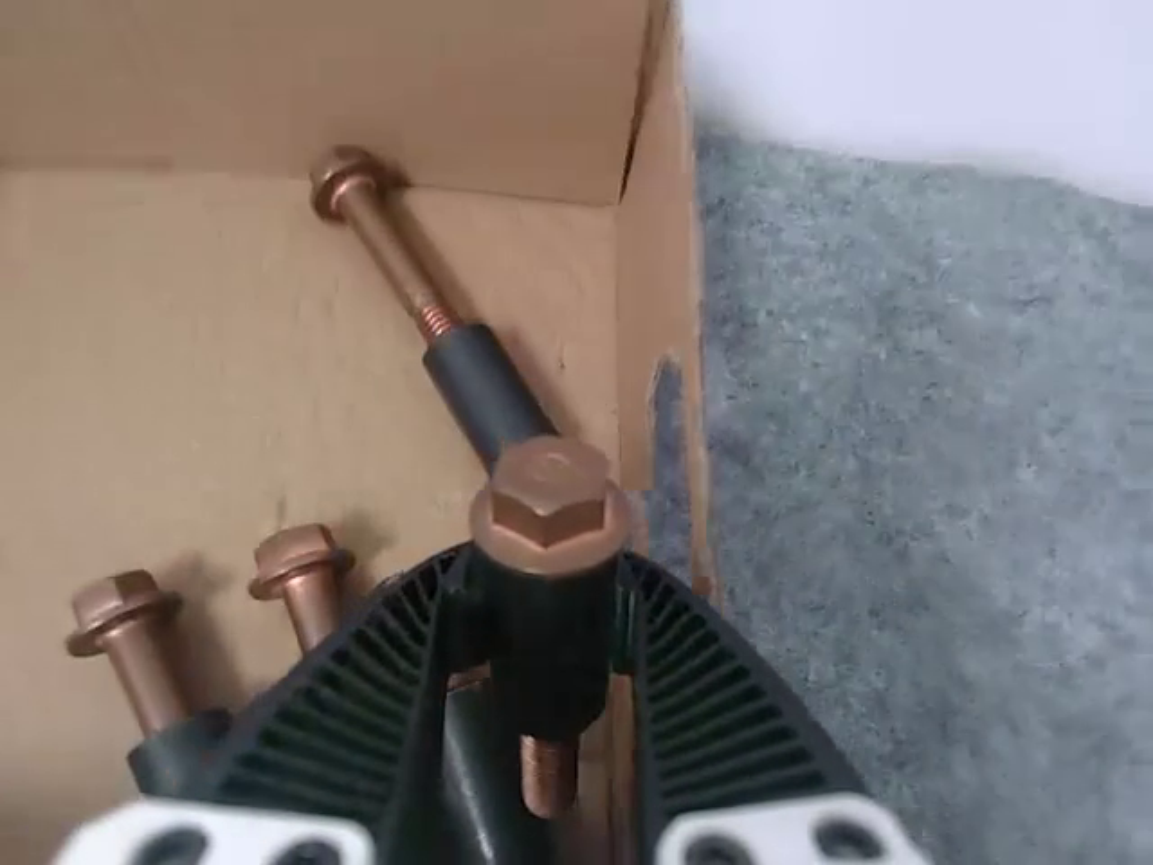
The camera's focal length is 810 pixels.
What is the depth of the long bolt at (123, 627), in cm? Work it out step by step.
True size ≈ 2.4 cm
Opposite edges: (120, 573), (129, 706)
Size in pixels = √((129 − 120)² + (706 − 573)²) = 133 px
Depth = focal length × true size / size in pixels = 810 × 2.4 / 133 = 14.6 cm
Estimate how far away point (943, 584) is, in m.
0.185
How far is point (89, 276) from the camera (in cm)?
19.3
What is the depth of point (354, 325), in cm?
19.4
